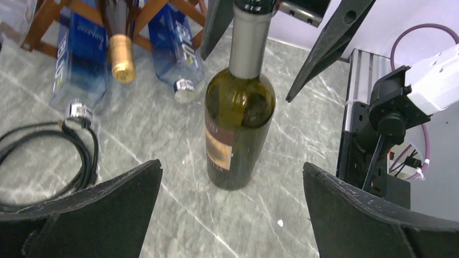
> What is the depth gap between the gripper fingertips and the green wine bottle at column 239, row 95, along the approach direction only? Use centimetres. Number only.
9.1
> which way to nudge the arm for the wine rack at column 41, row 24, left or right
left
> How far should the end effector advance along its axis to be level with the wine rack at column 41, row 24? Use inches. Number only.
11.5
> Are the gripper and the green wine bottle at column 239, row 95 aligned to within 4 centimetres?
Yes
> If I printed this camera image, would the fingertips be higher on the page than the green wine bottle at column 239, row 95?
No
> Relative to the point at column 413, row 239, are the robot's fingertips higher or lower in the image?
Higher
